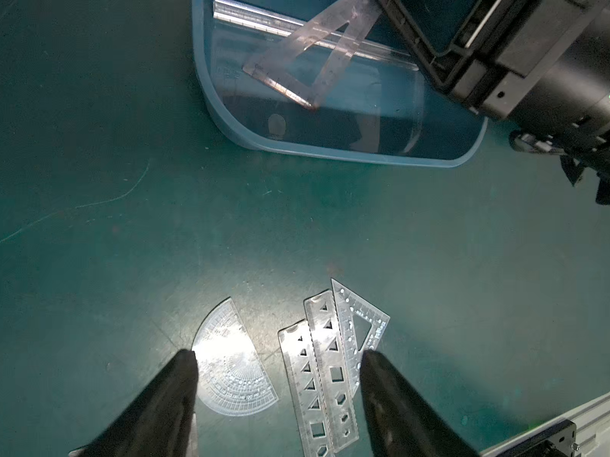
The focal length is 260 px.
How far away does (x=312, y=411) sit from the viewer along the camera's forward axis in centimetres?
25.9

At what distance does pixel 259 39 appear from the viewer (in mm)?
204

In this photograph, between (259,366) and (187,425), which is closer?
(187,425)

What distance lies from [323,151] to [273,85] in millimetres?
91

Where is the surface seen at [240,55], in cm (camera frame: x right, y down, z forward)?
(-5.2, -13.1, 19.9)

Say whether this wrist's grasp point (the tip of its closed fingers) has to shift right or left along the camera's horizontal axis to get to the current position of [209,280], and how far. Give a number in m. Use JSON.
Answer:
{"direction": "left", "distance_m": 0.069}

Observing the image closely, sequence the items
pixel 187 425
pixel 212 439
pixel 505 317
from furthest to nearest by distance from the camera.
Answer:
pixel 505 317 → pixel 212 439 → pixel 187 425

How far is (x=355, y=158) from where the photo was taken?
177 millimetres

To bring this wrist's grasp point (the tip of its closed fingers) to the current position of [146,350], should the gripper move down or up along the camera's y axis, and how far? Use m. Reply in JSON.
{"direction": "down", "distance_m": 0.040}

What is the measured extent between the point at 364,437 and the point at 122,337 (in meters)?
0.267

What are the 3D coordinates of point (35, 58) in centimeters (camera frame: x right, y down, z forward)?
(-17.2, -10.2, 14.4)

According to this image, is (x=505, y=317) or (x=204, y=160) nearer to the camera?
(x=204, y=160)

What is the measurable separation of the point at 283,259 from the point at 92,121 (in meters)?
0.173

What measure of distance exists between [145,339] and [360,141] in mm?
248

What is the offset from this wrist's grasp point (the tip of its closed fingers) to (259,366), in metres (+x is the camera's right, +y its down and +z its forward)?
(-0.032, 0.068, 0.134)

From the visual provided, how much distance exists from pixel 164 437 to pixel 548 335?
0.567 meters

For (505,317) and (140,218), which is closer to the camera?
(140,218)

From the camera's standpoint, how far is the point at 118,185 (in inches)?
6.71

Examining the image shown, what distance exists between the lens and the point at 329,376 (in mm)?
265

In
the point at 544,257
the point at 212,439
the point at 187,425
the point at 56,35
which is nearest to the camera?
the point at 187,425

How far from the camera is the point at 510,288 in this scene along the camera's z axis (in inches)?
15.31

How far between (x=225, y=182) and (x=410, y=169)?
200mm

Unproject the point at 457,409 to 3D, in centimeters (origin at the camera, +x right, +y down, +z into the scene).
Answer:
(19.6, 22.0, 36.0)

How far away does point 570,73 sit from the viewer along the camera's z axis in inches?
4.95

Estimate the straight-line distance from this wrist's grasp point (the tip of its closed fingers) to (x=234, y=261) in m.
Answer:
0.129

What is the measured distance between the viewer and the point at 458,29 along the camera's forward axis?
0.136m

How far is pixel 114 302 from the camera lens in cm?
17.5
